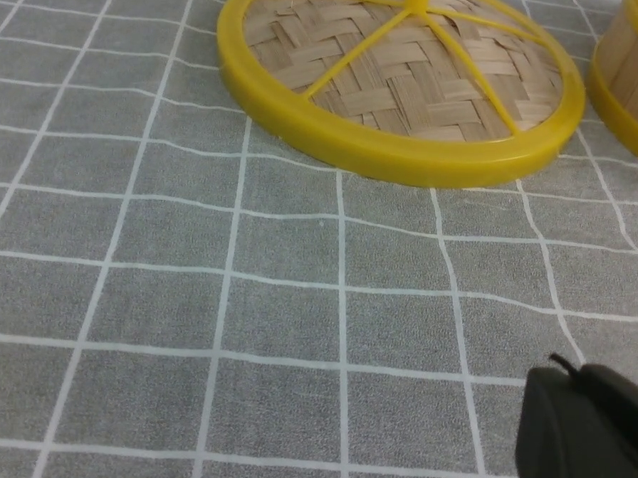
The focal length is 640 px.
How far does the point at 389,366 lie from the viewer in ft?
0.806

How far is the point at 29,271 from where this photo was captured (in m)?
0.250

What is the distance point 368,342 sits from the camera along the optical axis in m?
0.252

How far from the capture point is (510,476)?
0.729ft

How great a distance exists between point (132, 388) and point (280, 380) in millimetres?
52

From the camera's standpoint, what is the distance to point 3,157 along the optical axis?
0.291 metres

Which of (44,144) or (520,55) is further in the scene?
(520,55)

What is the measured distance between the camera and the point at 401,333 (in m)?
0.257

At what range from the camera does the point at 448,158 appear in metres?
0.320

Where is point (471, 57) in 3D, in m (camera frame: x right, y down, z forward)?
(0.085, -0.101, 0.362)

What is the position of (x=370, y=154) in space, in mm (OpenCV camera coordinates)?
(25, -41, 316)

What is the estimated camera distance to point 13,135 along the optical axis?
30.2cm

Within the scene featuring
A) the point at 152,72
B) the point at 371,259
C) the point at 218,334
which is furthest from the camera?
the point at 152,72

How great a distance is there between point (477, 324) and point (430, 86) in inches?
5.50

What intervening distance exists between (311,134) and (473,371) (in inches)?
5.52

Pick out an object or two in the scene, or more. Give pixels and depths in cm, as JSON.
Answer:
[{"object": "lid", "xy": [399, 94], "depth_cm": 33.7}]

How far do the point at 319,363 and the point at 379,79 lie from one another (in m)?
0.168
